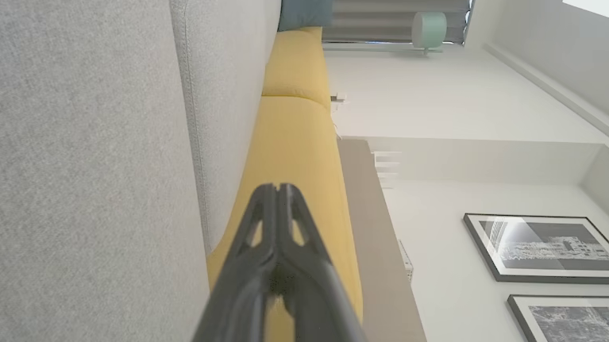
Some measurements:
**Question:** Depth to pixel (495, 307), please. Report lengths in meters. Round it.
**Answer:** Depth: 1.57 m.

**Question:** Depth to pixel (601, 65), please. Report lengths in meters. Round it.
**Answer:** Depth: 2.45 m.

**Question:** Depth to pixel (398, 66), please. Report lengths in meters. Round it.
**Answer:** Depth: 3.18 m.

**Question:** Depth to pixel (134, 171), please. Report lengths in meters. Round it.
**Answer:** Depth: 0.27 m.

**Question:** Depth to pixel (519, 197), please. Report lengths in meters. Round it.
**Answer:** Depth: 2.21 m.

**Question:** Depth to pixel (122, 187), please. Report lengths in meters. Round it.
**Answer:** Depth: 0.26 m.

